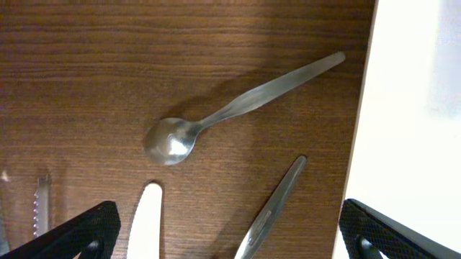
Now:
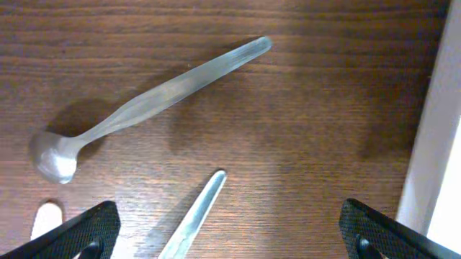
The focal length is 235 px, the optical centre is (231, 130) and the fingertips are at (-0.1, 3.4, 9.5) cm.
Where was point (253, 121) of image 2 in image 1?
[329, 116]
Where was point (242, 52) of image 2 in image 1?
[325, 62]
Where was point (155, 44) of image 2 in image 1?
[256, 55]
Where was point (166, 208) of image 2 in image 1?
[253, 189]
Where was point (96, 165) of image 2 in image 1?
[198, 151]
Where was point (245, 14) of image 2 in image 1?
[326, 35]
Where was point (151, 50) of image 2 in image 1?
[252, 60]
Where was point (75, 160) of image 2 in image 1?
[193, 142]
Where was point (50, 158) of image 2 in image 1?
[167, 141]
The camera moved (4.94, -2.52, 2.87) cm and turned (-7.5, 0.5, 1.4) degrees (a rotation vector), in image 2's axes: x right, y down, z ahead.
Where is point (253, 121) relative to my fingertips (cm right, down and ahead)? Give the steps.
Same point in image 1: (329, 116)
Lens distortion: small
Corrected for the turn = (329, 116) rotated by (7.5, -0.5, -1.4) degrees = (328, 82)
Shift in x = 328 − 253 = 75 px
Pixels from centre = 328 − 231 = 97 px
Depth = (focal length × move right − pixels from centre × move ahead) / shift = (235 × 4.94 − 97 × 2.87) / 75 = (1160.9 − 278.39) / 75 = 882.51 / 75 = 11.8 cm
Right of the camera = (x − centre x) × depth / focal length = (253 − 231) × 11.8 / 235 = 1.1 cm
Down from the camera = (y − centre y) × depth / focal length = (121 − 130) × 11.8 / 235 = -0.5 cm
From the fingertips = (right, down, depth) − fingertips = (1.1, -0.5, 11.8) − (-0.1, 3.4, 9.5) = (1.2, -3.9, 2.3) cm
If I closed now, would that point be between the fingertips? no
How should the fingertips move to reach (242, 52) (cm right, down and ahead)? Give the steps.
Same point in image 1: (325, 62)
Lens distortion: small
Corrected for the turn = (325, 62) rotated by (7.5, -0.5, -1.4) degrees = (325, 25)
Shift in x = 325 − 242 = 83 px
Pixels from centre = 325 − 231 = 94 px
Depth = (focal length × move right − pixels from centre × move ahead) / shift = (235 × 4.94 − 94 × 2.87) / 83 = (1160.9 − 269.78) / 83 = 891.12 / 83 = 10.7 cm
Right of the camera = (x − centre x) × depth / focal length = (242 − 231) × 10.7 / 235 = 0.5 cm
Down from the camera = (y − centre y) × depth / focal length = (52 − 130) × 10.7 / 235 = -3.6 cm
From the fingertips = (right, down, depth) − fingertips = (0.5, -3.6, 10.7) − (-0.1, 3.4, 9.5) = (0.6, -7.0, 1.2) cm
If I closed now, would that point be between the fingertips? no
